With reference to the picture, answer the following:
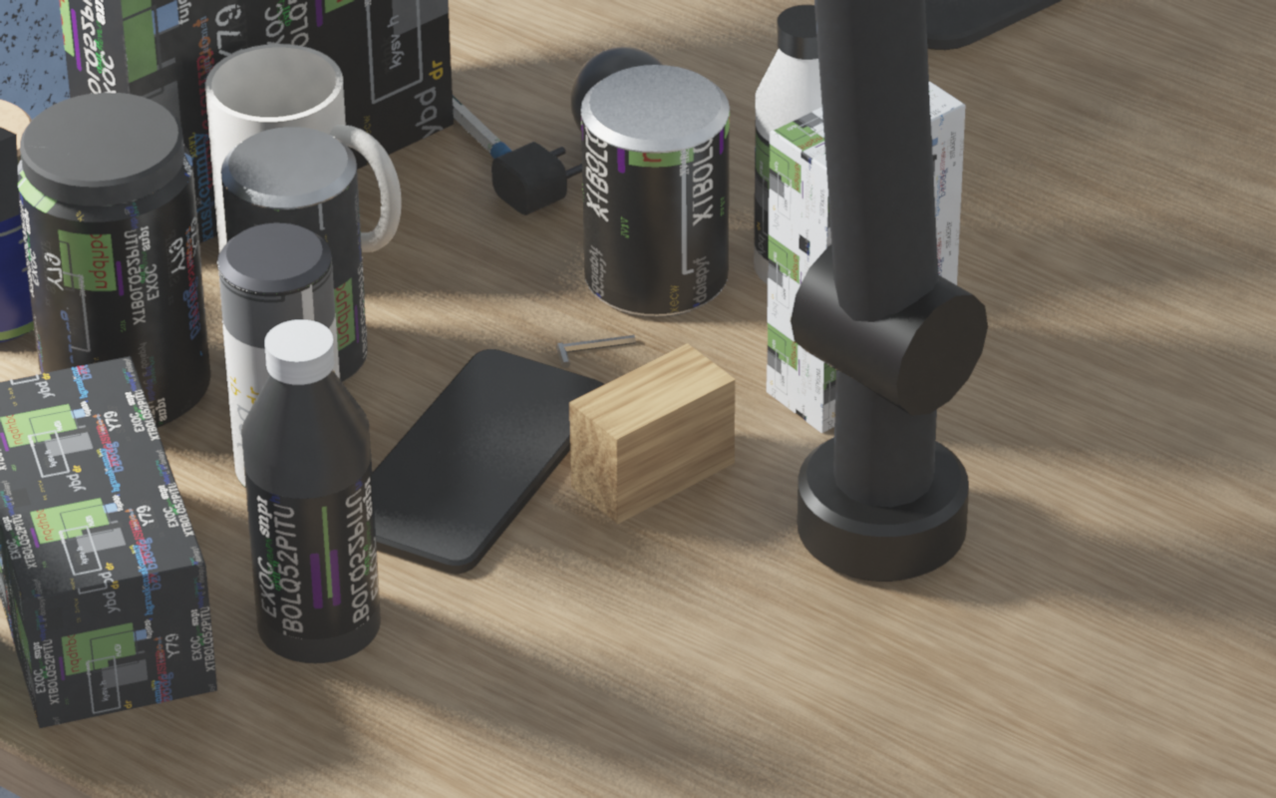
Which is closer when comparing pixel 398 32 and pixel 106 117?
pixel 106 117

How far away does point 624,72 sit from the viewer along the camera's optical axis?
2.175 m

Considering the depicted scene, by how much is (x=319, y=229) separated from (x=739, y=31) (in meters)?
0.398

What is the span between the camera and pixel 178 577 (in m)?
1.930

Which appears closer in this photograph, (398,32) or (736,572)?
(736,572)

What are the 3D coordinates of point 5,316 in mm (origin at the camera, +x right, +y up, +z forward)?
(-318, 41, 2169)

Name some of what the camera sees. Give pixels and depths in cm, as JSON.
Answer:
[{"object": "box", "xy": [97, 549], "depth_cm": 193.9}, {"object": "jar", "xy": [116, 244], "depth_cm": 204.8}]

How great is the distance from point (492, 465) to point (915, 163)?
305mm

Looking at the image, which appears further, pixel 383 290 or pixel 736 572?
pixel 383 290

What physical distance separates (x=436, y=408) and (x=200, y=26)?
0.760 ft

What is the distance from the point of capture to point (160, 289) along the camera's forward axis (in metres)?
2.075

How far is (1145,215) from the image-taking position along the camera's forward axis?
7.422ft

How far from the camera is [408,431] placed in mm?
2115

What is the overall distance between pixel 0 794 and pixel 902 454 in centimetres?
110.7

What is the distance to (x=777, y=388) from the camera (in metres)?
2.138

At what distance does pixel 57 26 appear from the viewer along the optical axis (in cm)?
271.2

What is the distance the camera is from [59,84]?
273.6 cm

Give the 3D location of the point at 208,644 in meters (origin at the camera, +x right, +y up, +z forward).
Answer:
(-0.195, -0.112, 1.960)
